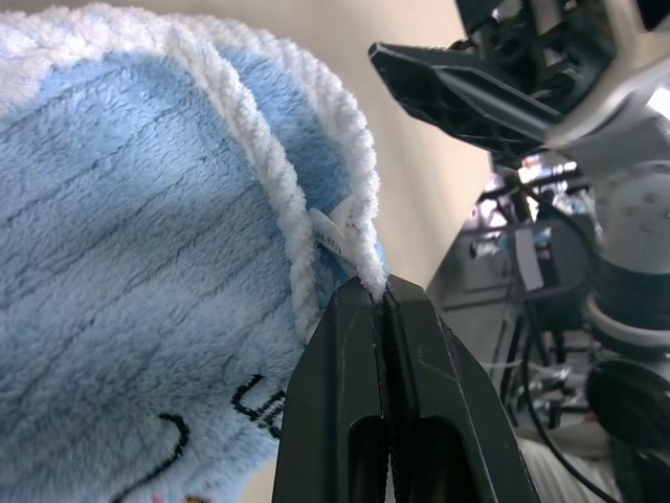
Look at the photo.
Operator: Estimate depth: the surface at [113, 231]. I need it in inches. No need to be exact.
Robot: 3
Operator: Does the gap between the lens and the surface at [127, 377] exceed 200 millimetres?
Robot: No.
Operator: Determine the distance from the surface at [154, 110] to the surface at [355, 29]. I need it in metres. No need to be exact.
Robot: 0.23
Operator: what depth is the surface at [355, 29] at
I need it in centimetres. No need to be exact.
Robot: 28
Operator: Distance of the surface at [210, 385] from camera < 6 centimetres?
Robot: No.
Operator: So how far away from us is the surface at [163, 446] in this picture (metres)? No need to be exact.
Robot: 0.09
